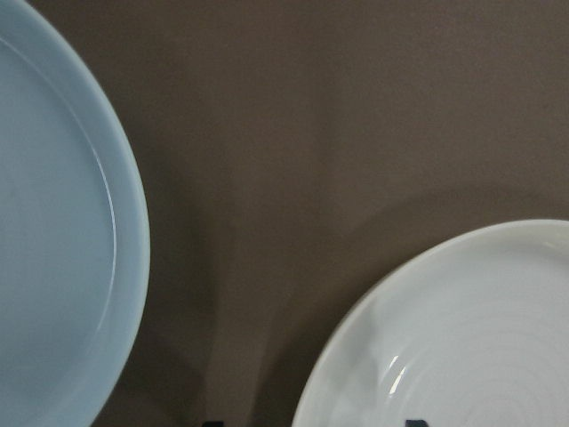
What is the depth value of the spot at (496, 158), in centimetres? Roughly is fine.

17

The spot at (300, 310) is less than 7 centimeters from camera, true? Yes or no?

No

Is the gap between the camera and the spot at (244, 86) smaller than 8.6 centimeters? Yes or no?

No

At what distance from the camera does the spot at (47, 82) appear, in centimetres? Roughly is fine.

14

Range to the spot at (305, 52), in centimetres? Roughly is fine.

15

